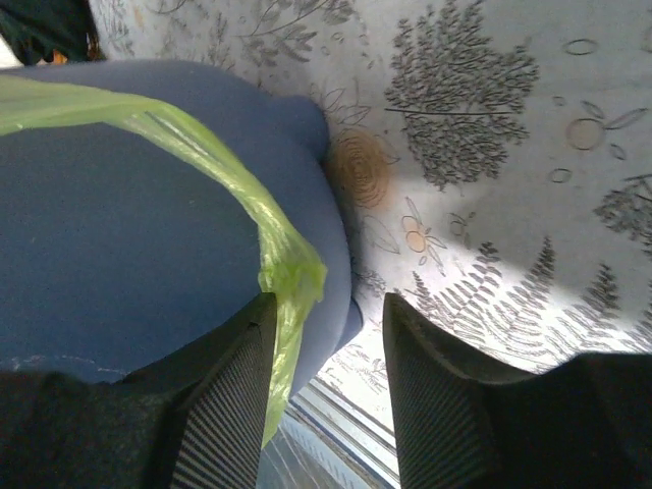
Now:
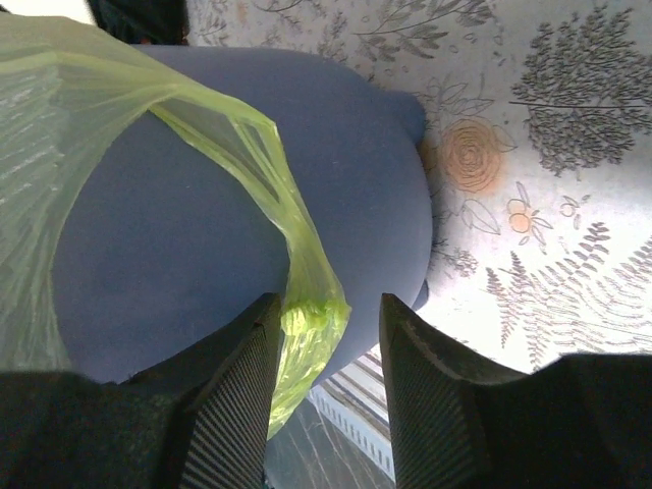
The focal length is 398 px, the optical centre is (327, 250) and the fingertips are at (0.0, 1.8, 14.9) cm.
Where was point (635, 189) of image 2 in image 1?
[515, 206]
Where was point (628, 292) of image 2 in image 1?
[525, 319]
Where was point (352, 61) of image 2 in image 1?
[240, 67]
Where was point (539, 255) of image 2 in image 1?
[438, 276]
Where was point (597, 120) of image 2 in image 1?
[469, 129]
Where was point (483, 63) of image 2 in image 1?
[354, 66]
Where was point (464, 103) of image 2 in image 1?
[344, 111]
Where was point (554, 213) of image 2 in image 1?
[445, 231]
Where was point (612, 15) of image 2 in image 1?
[464, 8]
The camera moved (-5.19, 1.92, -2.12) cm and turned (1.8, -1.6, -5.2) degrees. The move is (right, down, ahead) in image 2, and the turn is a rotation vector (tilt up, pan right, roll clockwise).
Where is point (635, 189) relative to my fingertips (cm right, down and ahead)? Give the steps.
Same point in image 1: (515, 206)
Lens distortion: small
Corrected for the turn = (515, 206) rotated by (-1.8, 1.6, 5.2) degrees = (531, 236)
Parallax in x = 531 - 635 = -104 px
Pixels from centre = 531 - 327 = 204 px
Depth = (focal length * move right - pixels from centre * move ahead) / parallax = (398 * (-5.19) - 204 * (-2.12)) / (-104) = (-2065.62 - (-432.48)) / (-104) = -1633.14 / (-104) = 15.7 cm
Right of the camera: about 12.3 cm
Down from the camera: about -2.4 cm
Offset = (right, down, depth) - fingertips = (12.3, -2.4, 15.7) - (0.0, 1.8, 14.9) = (12.3, -4.2, 0.8) cm
Between the fingers? no
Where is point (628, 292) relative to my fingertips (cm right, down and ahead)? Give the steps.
Same point in image 1: (525, 319)
Lens distortion: small
Corrected for the turn = (525, 319) rotated by (-1.8, 1.6, 5.2) degrees = (533, 352)
Parallax in x = 533 - 628 = -95 px
Pixels from centre = 533 - 327 = 206 px
Depth = (focal length * move right - pixels from centre * move ahead) / parallax = (398 * (-5.19) - 206 * (-2.12)) / (-95) = (-2065.62 - (-436.72)) / (-95) = -1628.9 / (-95) = 17.1 cm
Right of the camera: about 13.1 cm
Down from the camera: about 1.9 cm
Offset = (right, down, depth) - fingertips = (13.1, 1.9, 17.1) - (0.0, 1.8, 14.9) = (13.1, 0.1, 2.2) cm
Between the fingers? no
